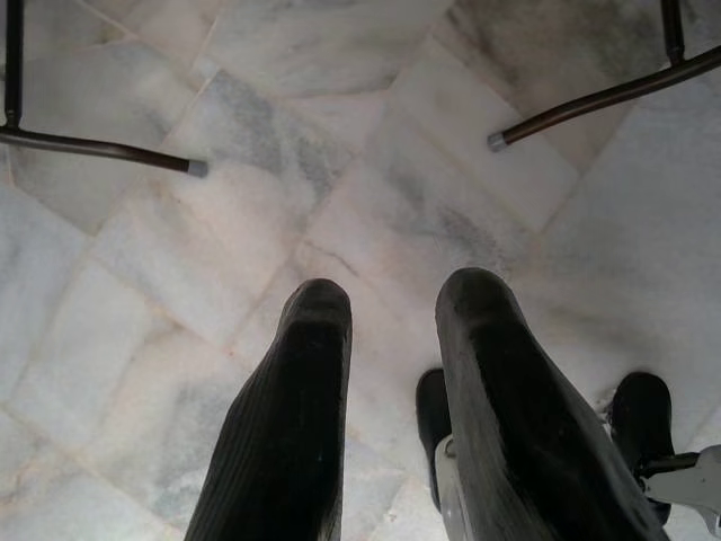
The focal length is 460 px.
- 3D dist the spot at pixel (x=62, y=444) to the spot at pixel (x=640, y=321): 32.3 inches
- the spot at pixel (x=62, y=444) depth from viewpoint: 25.5 inches
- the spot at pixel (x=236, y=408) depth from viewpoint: 3.3 inches
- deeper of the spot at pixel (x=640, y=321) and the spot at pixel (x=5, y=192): the spot at pixel (x=5, y=192)
